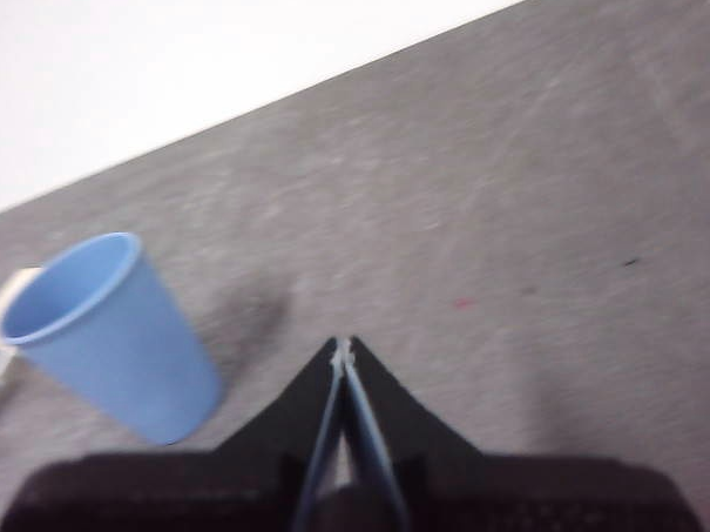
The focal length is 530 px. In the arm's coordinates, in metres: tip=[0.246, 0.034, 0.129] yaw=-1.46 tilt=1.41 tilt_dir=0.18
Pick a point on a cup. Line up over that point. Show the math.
Cup: at (97, 321)
Where the gripper would land: below the picture
Gap right in the picture ≈ -0.132 m
Gap up in the picture ≈ 0.095 m
Picture right, in the arm's axes = (cos(yaw), sin(yaw)) = (cos(-1.46), sin(-1.46)) = (0.111, -0.994)
Picture up, in the arm's axes = (-sin(yaw), cos(yaw)) = (0.994, 0.111)
Move = gap right * picture right + gap up * picture up = -0.132 * (0.111, -0.994) + 0.095 * (0.994, 0.111) = (0.080, 0.142) m
Goal = tip + move = (0.246, 0.034) + (0.080, 0.142) = (0.326, 0.176) m
Length of the move = sqrt(0.080^2 + 0.142^2) = 0.163 m
Already lined up (within 0.02 m)? 0.163 >= 0.02, so no
